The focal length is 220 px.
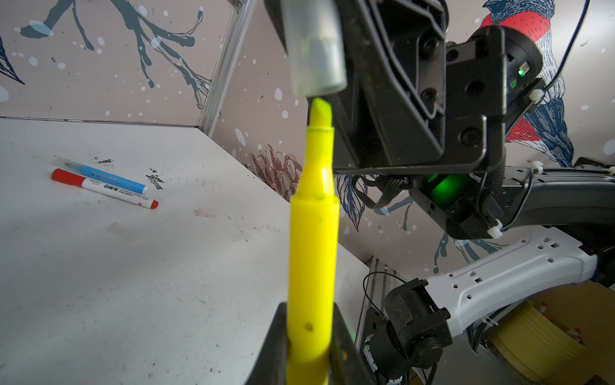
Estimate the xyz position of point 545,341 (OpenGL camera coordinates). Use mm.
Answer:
(532, -319, -481)

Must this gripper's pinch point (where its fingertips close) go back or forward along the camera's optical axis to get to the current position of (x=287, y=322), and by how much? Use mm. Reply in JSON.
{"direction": "back", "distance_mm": 24}

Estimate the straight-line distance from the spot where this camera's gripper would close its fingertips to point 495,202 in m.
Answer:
0.19

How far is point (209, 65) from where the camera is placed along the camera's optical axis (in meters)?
0.70

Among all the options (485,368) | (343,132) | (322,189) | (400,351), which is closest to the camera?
(322,189)

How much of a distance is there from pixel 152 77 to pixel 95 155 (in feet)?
0.91

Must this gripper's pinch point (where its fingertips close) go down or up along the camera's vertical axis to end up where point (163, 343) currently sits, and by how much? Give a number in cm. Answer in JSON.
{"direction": "down", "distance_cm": 11.7}

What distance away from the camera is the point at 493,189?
0.612 feet

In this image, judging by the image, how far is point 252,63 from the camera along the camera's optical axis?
2.277 ft

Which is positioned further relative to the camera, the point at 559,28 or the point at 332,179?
the point at 559,28

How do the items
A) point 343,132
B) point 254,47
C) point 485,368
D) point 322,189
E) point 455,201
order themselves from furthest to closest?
point 254,47 > point 485,368 > point 455,201 > point 343,132 > point 322,189

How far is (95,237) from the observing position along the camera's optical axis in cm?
30.3

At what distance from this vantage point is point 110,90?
527 mm

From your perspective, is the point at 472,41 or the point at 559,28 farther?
the point at 559,28

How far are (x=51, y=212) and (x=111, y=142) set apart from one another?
0.735 feet

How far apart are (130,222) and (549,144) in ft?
2.69

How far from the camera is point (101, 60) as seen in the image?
0.48m

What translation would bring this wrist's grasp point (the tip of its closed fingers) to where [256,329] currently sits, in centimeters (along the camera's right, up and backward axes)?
(-7.2, -14.2, -22.2)

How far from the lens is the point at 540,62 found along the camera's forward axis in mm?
153

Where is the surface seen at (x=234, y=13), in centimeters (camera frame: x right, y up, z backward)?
(-22.2, 50.0, -66.6)

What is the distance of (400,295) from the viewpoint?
1.071 feet

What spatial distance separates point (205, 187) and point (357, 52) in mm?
521

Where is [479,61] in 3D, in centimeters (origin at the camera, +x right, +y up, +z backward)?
(8.2, 5.6, -10.2)

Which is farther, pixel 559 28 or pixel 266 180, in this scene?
pixel 266 180

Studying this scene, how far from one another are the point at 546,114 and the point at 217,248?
71.2cm

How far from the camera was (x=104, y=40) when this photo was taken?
0.47m

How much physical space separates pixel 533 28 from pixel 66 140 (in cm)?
93.5
